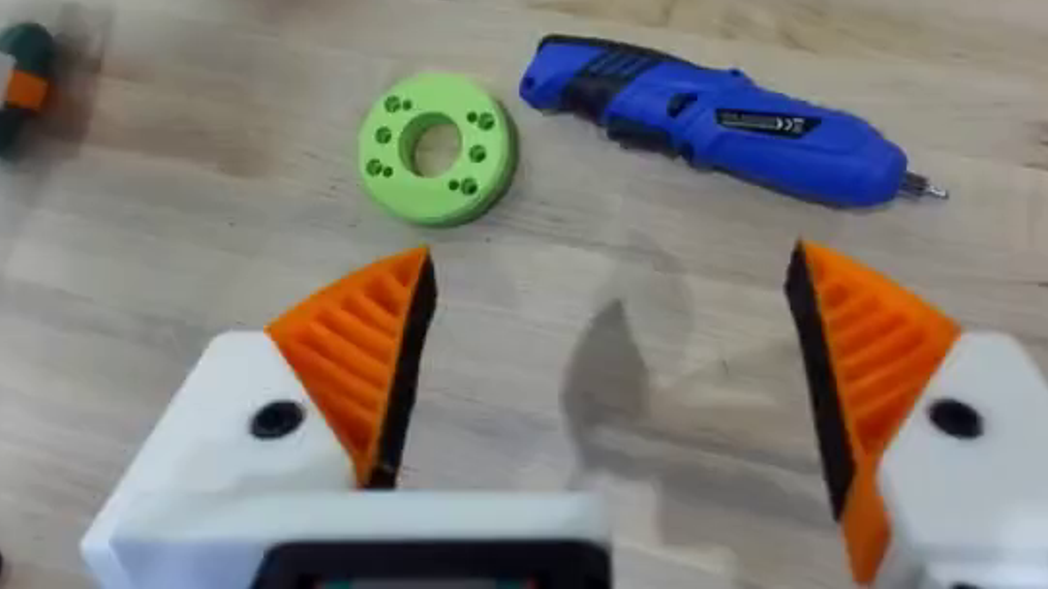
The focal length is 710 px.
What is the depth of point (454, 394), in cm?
39.3
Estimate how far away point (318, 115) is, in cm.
43.6
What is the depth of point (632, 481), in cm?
37.2
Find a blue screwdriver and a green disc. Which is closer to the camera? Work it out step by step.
Blue screwdriver: pixel (690, 111), depth ≈ 36.2 cm
Green disc: pixel (436, 97), depth ≈ 40.4 cm
Depths: 36.2 < 40.4
Closer to the camera: blue screwdriver
